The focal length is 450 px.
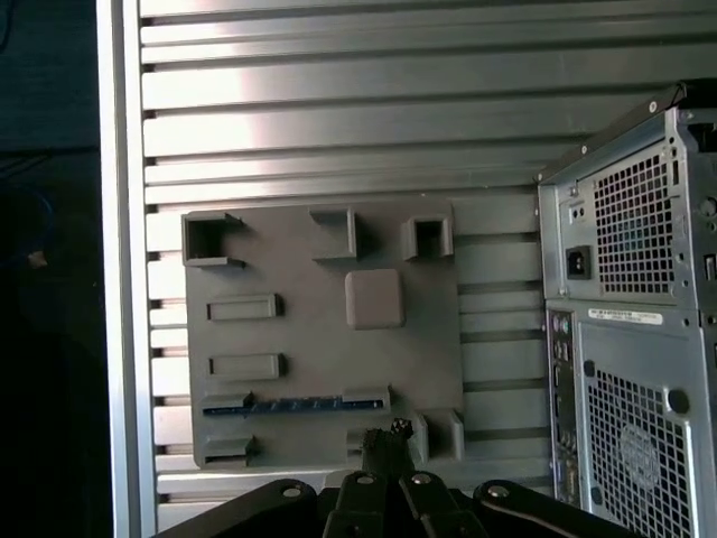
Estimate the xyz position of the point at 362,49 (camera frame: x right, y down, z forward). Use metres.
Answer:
(0.005, -0.188, 0.368)

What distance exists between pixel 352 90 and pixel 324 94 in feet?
0.077

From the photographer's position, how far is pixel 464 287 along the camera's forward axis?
36.3cm

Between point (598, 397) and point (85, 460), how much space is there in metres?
1.313

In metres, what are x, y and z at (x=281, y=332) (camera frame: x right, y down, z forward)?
(-0.060, 0.046, 0.355)

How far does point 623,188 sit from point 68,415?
53.94 inches

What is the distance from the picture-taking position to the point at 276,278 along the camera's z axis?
0.357m

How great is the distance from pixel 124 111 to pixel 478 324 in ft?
1.136

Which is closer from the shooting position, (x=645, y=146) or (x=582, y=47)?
(x=645, y=146)

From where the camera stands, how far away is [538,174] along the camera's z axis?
0.349m

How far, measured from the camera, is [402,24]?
36.8 centimetres

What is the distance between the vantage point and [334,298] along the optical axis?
35.6 centimetres

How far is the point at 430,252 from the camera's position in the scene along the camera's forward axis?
1.134ft

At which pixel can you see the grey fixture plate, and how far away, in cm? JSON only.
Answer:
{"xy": [324, 359], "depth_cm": 35.4}

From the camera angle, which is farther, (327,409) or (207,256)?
(207,256)

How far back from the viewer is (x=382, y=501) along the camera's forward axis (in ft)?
0.328

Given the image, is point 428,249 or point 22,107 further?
point 22,107

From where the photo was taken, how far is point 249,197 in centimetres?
36.6
